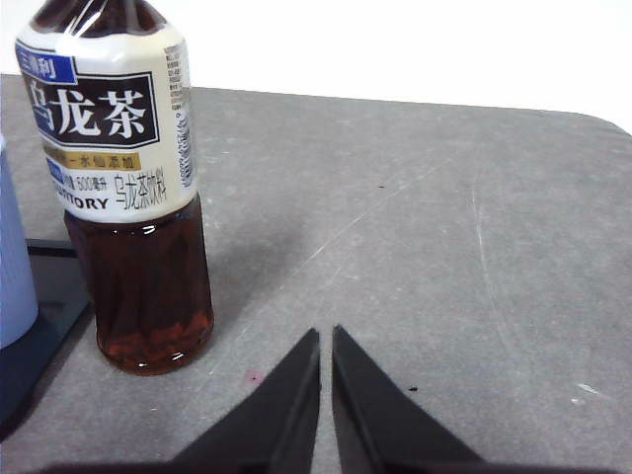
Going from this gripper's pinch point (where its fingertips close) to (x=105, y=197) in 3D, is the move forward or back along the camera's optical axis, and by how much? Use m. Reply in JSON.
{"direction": "forward", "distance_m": 0.059}

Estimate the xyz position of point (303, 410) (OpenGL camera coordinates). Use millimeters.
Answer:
(-4, -35, -88)

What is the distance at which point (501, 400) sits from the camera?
0.814ft

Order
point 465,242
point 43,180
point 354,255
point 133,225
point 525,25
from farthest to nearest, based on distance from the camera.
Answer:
point 525,25 > point 43,180 > point 465,242 > point 354,255 > point 133,225

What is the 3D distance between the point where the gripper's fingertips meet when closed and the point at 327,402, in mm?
129

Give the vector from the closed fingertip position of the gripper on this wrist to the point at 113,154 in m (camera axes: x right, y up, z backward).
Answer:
(-0.083, 0.061, -0.050)

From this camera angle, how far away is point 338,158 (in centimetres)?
49.7

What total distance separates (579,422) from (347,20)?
1.840 feet

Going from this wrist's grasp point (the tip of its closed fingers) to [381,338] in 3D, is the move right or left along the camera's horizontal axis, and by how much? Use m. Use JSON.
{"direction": "right", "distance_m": 0.035}

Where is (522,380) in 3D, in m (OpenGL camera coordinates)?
(0.116, -0.085, -0.260)

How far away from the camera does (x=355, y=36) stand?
63.1 centimetres

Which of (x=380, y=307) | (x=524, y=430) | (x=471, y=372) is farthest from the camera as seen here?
(x=380, y=307)

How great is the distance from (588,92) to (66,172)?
2.330 ft

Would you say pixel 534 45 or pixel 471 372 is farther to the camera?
pixel 534 45

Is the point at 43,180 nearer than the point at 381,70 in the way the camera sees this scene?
Yes

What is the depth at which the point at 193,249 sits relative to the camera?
223mm

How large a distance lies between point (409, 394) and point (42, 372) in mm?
196

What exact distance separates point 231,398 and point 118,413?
5.5 centimetres

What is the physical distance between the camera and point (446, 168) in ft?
1.625

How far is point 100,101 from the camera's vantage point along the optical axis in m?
0.163

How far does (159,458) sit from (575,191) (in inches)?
17.92

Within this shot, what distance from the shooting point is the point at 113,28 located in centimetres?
15.8

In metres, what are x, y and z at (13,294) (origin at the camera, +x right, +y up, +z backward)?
(-0.166, -0.032, -0.239)

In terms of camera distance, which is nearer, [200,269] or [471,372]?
[200,269]

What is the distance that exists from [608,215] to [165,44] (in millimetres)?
429

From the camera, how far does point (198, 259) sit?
231 millimetres

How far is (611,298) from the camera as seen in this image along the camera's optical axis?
32.8 centimetres
